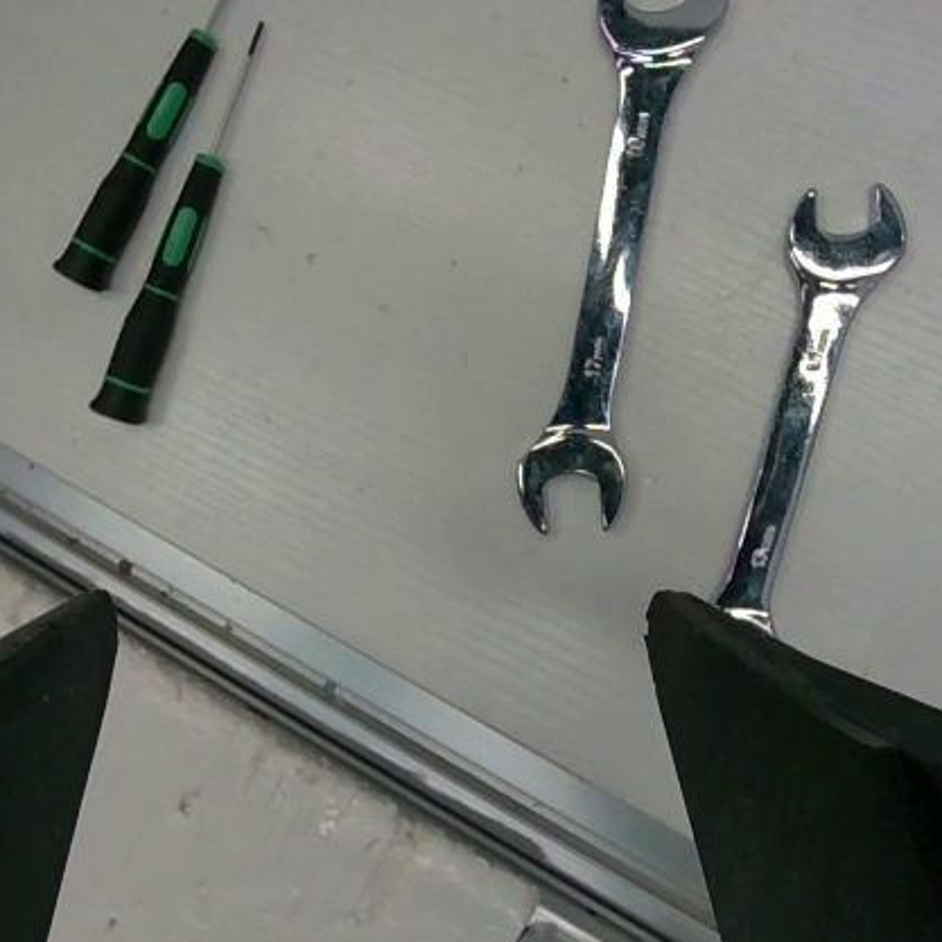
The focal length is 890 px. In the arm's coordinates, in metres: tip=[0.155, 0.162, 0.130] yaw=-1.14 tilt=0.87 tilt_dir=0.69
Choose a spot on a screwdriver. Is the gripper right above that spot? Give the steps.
Screwdriver: pixel (89, 260)
Spot straight below the gripper: (513, 541)
Gap right in the picture ~ -0.146 m
Gap up in the picture ~ 0.098 m
Picture right, in the arm's axes = (cos(yaw), sin(yaw)) = (cos(-1.14), sin(-1.14)) = (0.418, -0.909)
Picture up, in the arm's axes = (-sin(yaw), cos(yaw)) = (0.909, 0.418)
Move = gap right * picture right + gap up * picture up = -0.146 * (0.418, -0.909) + 0.098 * (0.909, 0.418) = (0.028, 0.174) m
Goal = tip + move = (0.155, 0.162) + (0.028, 0.174) = (0.183, 0.336) m
Distance to move = sqrt(0.028**2 + 0.174**2) = 0.176 m
Lined up (within 0.02 m)? 0.176 >= 0.02, so no
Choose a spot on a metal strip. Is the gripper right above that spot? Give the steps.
Metal strip: pixel (581, 841)
Spot straight below the gripper: (513, 541)
Gap right in the picture ~ 0.021 m
Gap up in the picture ~ -0.098 m
Picture right, in the arm's axes = (cos(yaw), sin(yaw)) = (cos(-1.14), sin(-1.14)) = (0.418, -0.909)
Picture up, in the arm's axes = (-sin(yaw), cos(yaw)) = (0.909, 0.418)
Move = gap right * picture right + gap up * picture up = 0.021 * (0.418, -0.909) + (-0.098) * (0.909, 0.418) = (-0.080, -0.060) m
Goal = tip + move = (0.155, 0.162) + (-0.080, -0.060) = (0.075, 0.102) m
Distance to move = sqrt((-0.080)**2 + (-0.060)**2) = 0.100 m
Lined up (within 0.02 m)? 0.100 >= 0.02, so no
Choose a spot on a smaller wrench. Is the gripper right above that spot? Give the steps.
Smaller wrench: pixel (836, 267)
Spot straight below the gripper: (513, 541)
Gap right in the picture ~ 0.096 m
Gap up in the picture ~ 0.081 m
Picture right, in the arm's axes = (cos(yaw), sin(yaw)) = (cos(-1.14), sin(-1.14)) = (0.418, -0.909)
Picture up, in the arm's axes = (-sin(yaw), cos(yaw)) = (0.909, 0.418)
Move = gap right * picture right + gap up * picture up = 0.096 * (0.418, -0.909) + 0.081 * (0.909, 0.418) = (0.114, -0.053) m
Goal = tip + move = (0.155, 0.162) + (0.114, -0.053) = (0.269, 0.109) m
Distance to move = sqrt(0.114**2 + (-0.053)**2) = 0.126 m
Lined up (within 0.02 m)? 0.126 >= 0.02, so no
